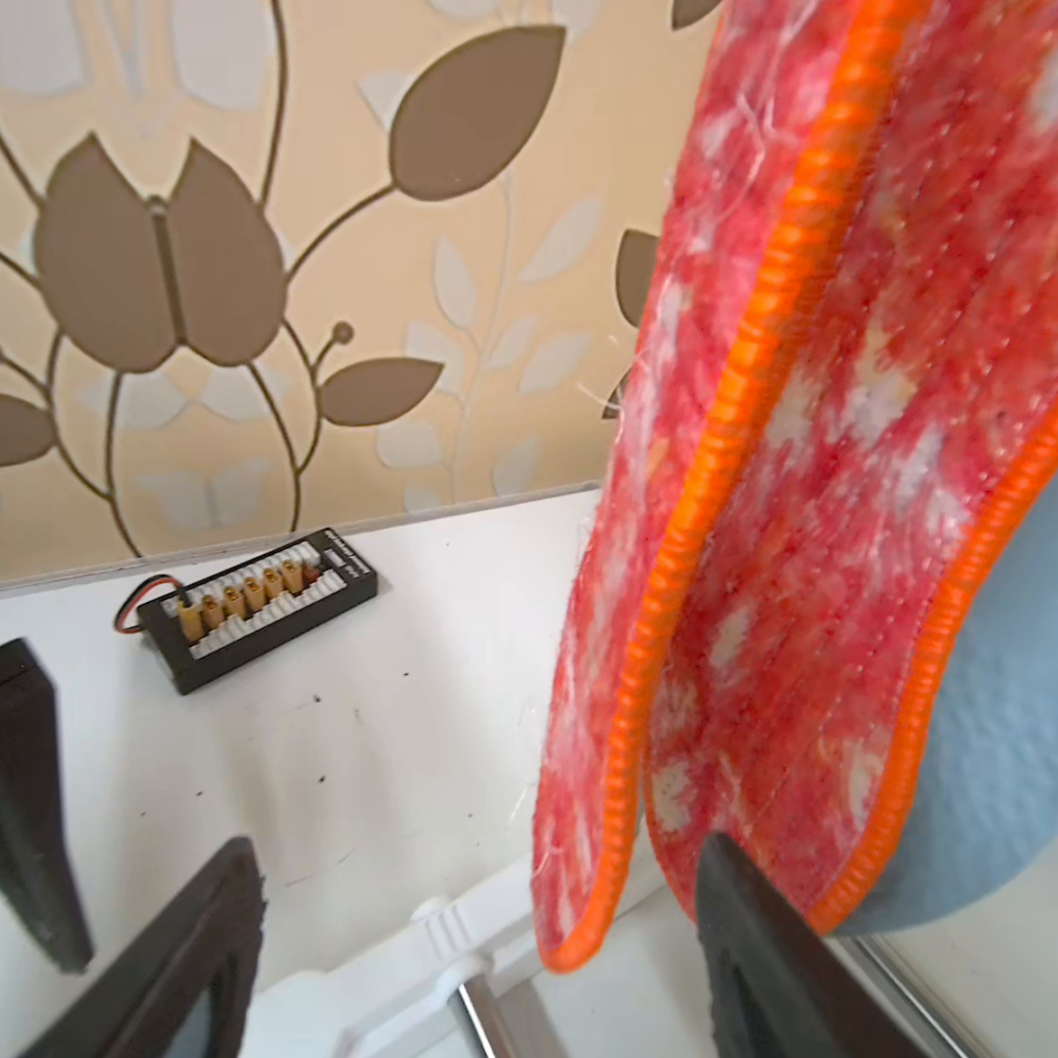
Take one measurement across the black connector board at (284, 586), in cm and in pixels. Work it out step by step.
Actual size ≈ 14.2 cm
Opposite edges: (159, 651), (353, 551)
Size in the image = sqrt((353 - 159)^2 + (651 - 551)^2) = 218 px
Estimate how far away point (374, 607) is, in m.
0.435
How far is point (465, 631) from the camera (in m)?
0.425
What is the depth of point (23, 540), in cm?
47.6
